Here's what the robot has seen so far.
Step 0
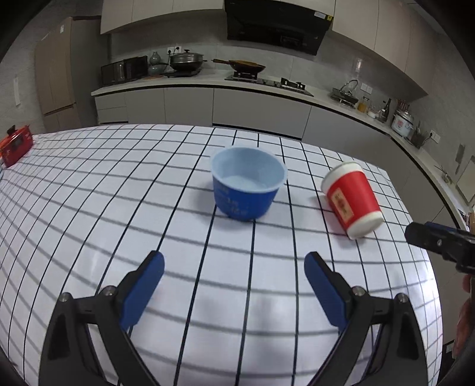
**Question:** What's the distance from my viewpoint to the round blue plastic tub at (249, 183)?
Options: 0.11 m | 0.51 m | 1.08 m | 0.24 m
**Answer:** 0.24 m

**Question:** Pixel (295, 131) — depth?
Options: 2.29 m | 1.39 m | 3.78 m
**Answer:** 1.39 m

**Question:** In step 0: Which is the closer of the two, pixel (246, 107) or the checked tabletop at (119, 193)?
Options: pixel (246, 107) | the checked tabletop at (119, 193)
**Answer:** the checked tabletop at (119, 193)

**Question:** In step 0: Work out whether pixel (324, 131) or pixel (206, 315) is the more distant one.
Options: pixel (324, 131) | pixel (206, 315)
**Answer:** pixel (324, 131)

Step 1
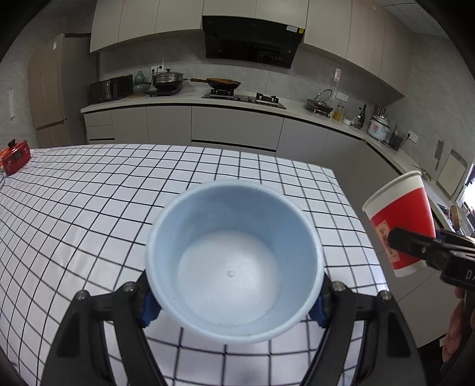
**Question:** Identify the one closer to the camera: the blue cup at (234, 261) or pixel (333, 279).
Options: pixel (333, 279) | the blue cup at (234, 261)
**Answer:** the blue cup at (234, 261)

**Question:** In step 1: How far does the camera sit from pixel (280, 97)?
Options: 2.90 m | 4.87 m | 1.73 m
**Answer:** 1.73 m

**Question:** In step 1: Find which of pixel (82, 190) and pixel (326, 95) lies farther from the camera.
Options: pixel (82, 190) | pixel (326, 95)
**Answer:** pixel (326, 95)

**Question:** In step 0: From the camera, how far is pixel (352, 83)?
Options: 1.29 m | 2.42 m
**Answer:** 1.29 m

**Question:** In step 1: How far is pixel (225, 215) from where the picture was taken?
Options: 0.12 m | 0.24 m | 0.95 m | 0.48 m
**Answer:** 0.12 m

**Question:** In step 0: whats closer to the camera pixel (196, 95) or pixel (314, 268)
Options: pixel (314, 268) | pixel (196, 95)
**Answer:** pixel (314, 268)

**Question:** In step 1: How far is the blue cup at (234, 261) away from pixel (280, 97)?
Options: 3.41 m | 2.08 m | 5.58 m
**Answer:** 2.08 m

